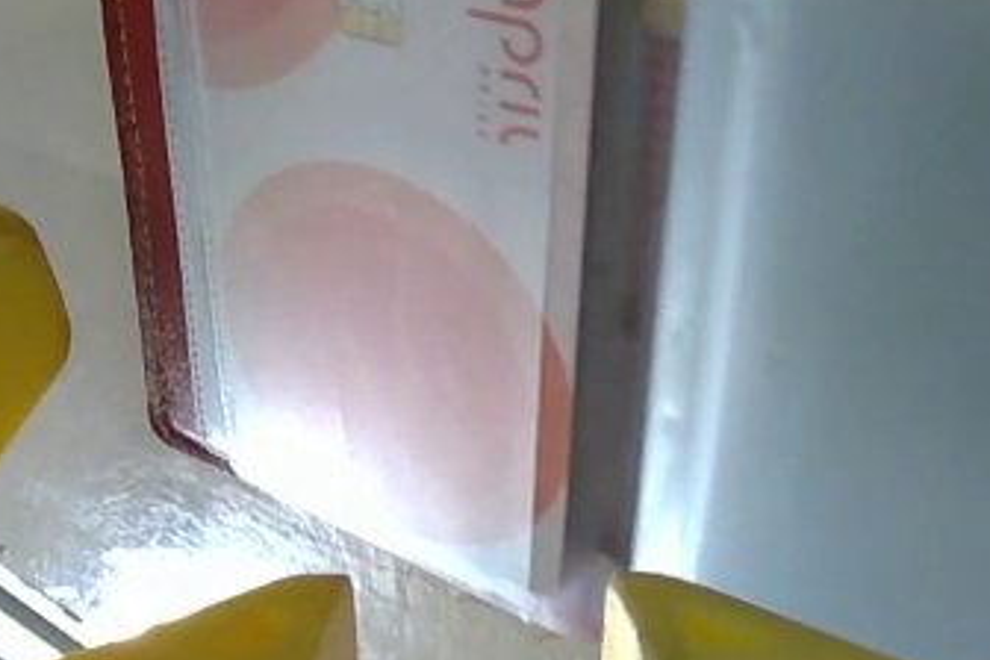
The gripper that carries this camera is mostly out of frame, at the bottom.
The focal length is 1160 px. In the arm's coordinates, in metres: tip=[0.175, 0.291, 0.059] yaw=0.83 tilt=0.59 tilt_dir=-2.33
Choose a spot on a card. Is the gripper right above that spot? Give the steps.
Card: pixel (384, 157)
Spot straight below the gripper: (681, 407)
Gap right in the image ≈ -0.038 m
Gap up in the image ≈ 0.019 m
Image right, in the arm's axes = (cos(yaw), sin(yaw)) = (cos(0.83), sin(0.83)) = (0.675, 0.738)
Image up, in the arm's axes = (-sin(yaw), cos(yaw)) = (-0.738, 0.675)
Move = gap right × image right + gap up × image up = -0.038 × (0.675, 0.738) + 0.019 × (-0.738, 0.675) = (-0.040, -0.015) m
Goal = tip + move = (0.175, 0.291) + (-0.040, -0.015) = (0.135, 0.276) m
Length of the move = √((-0.040)² + (-0.015)²) = 0.043 m
Lined up (within 0.02 m)? 0.043 ≥ 0.02, so no
